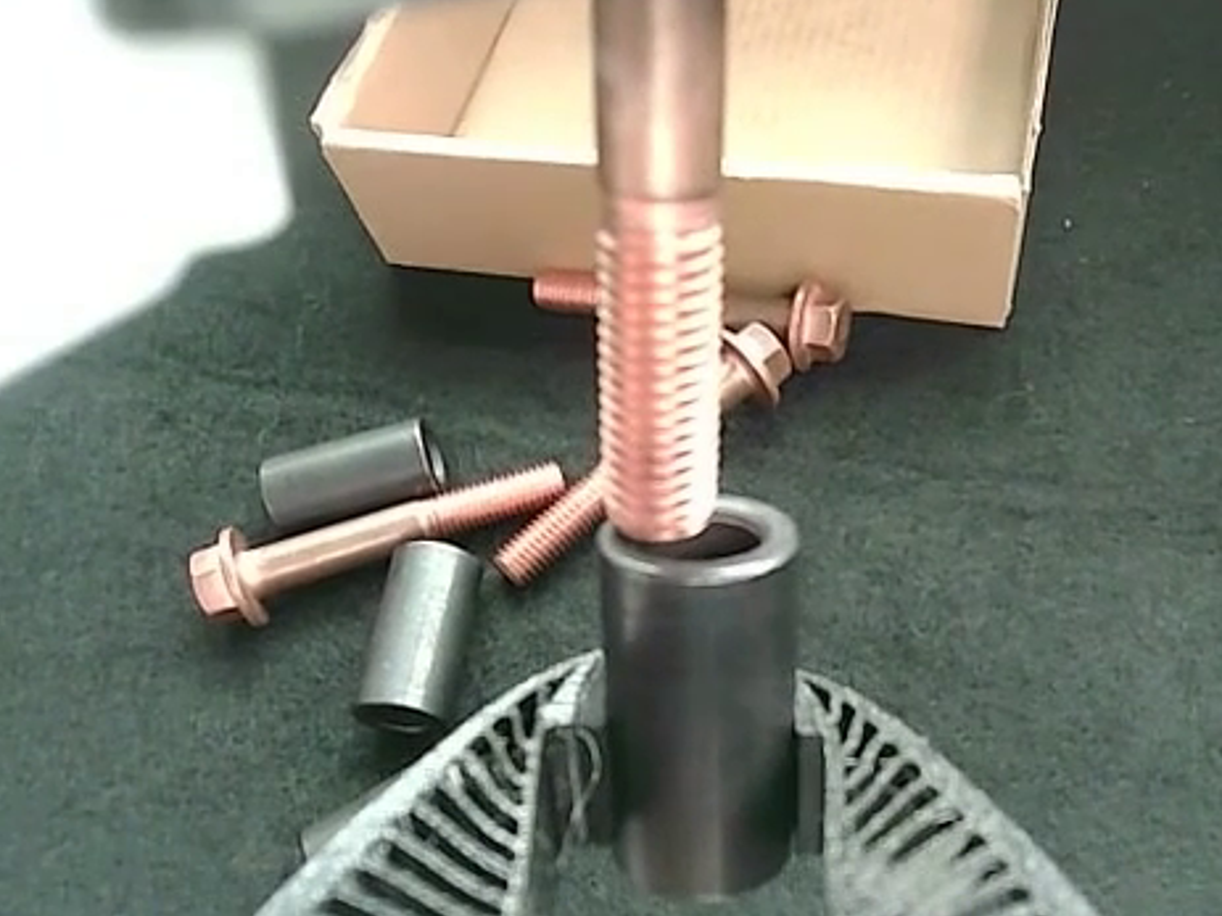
- For a two-finger grasp, how wide is the upright sleeve, in centimetres?
- around 1.9 cm
- How long does the upright sleeve measure from end to end, in centimetres?
- around 3.7 cm
